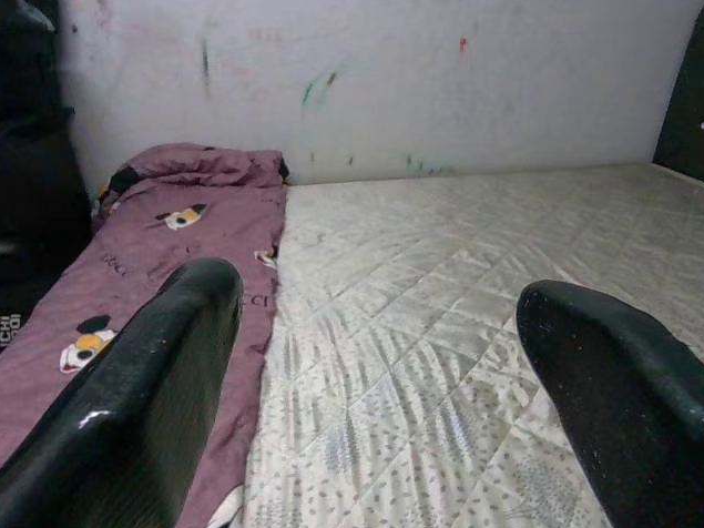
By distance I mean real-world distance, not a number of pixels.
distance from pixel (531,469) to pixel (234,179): 100 centimetres.
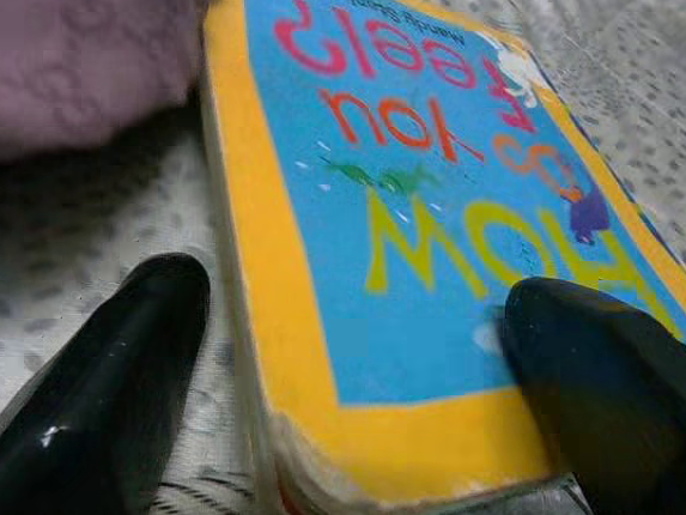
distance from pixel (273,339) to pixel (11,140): 5 centimetres.
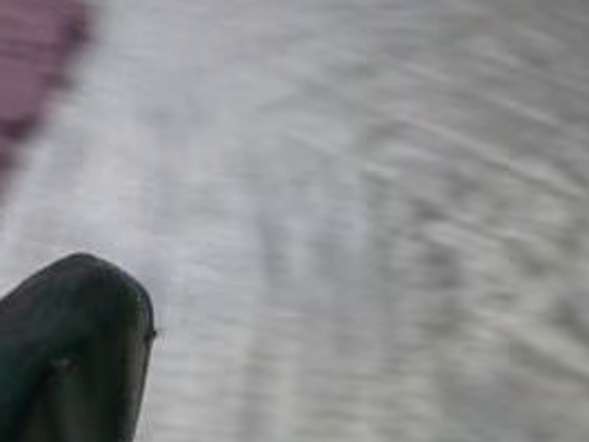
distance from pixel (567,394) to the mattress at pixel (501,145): 30 centimetres.
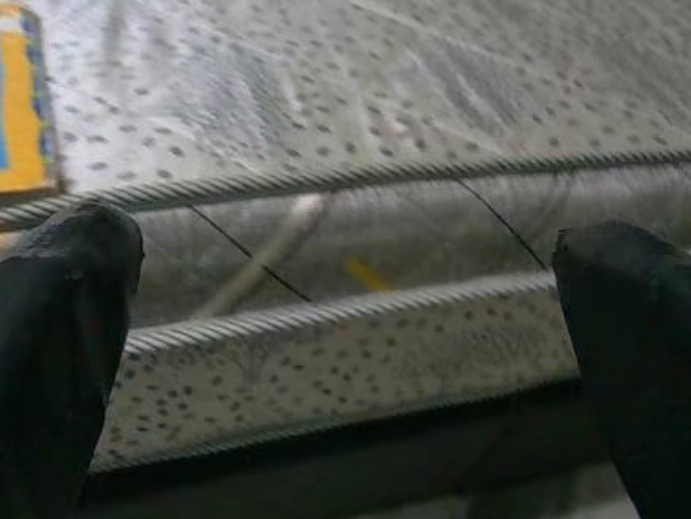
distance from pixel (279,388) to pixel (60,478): 31 centimetres.
